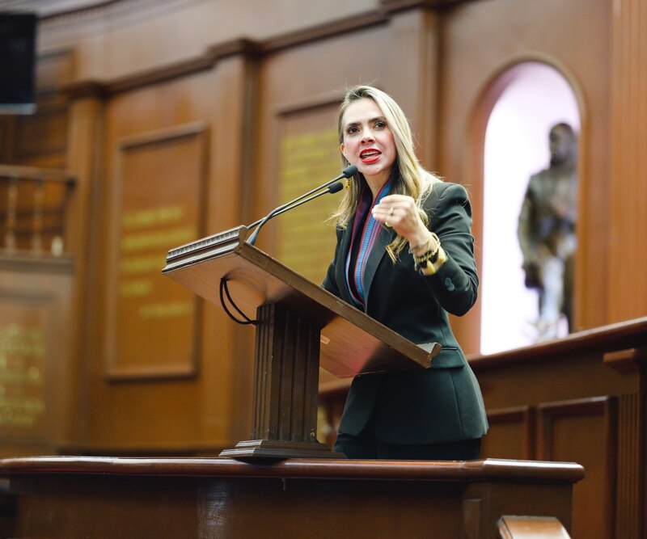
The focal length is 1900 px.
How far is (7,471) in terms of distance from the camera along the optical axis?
14.0 ft

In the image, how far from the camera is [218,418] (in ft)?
39.8

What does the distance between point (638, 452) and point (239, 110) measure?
7893 mm

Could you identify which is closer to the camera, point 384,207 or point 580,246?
point 384,207

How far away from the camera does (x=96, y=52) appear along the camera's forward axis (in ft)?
46.3

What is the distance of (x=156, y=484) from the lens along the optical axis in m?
3.78

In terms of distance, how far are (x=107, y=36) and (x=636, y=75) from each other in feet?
19.1

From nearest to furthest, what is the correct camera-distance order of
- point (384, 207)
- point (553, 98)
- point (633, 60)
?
point (384, 207) < point (633, 60) < point (553, 98)

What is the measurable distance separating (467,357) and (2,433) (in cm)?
717

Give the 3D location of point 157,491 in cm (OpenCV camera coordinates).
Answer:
(-33, 44, 377)

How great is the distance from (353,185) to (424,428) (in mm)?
750

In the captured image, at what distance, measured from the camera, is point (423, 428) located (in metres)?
3.72

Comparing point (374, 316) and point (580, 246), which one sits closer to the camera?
point (374, 316)

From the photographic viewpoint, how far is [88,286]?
45.4 feet

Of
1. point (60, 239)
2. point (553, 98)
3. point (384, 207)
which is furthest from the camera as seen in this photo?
point (60, 239)

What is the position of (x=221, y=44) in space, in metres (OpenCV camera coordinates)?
(-0.68, -1.50, 12.66)

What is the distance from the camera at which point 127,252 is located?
13.6 m

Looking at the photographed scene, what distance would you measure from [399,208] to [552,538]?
690 millimetres

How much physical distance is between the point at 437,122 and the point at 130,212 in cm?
330

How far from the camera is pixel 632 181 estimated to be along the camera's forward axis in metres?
9.02

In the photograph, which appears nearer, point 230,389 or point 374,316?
point 374,316

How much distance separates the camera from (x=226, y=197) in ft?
41.2

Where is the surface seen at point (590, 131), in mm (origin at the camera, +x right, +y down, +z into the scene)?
(1365, -706, 9724)
